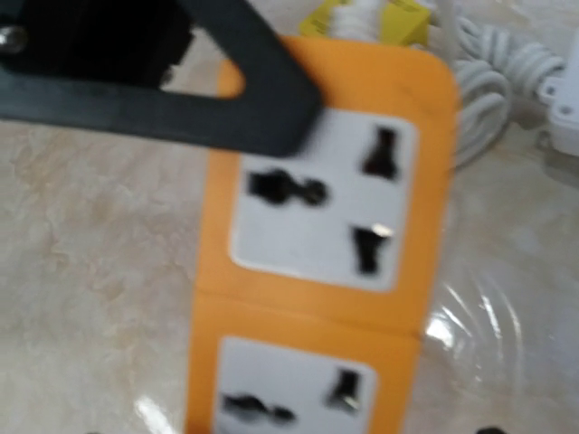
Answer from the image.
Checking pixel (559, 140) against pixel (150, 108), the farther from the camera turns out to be pixel (559, 140).
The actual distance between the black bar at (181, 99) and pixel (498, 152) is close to 9.1 in.
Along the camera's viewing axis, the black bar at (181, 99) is 3.3 in out.
